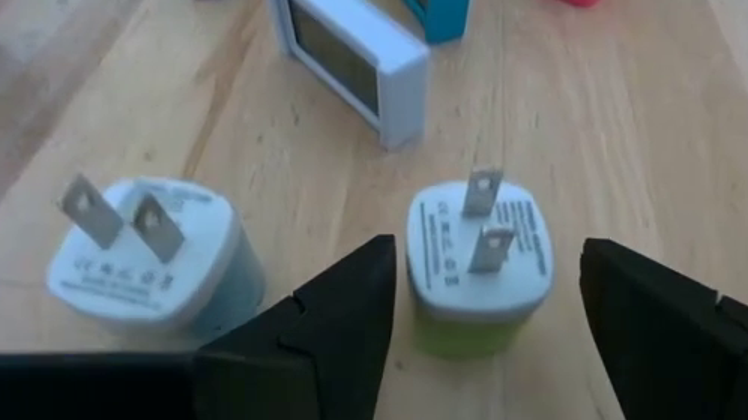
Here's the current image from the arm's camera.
**Copying the photo's arrangement of the white adapter located at (155, 267) and the small plug adapter located at (488, 287) onto a shelf, which side would the white adapter located at (155, 267) occupy, right or left?**
left

**To push the white adapter located at (155, 267) aside, should the gripper travel along the left or right part of the frame?**
left

**Suppose the image is mirrored across its horizontal midline. Is the small plug adapter located at (488, 287) then left or right of centre?**
right

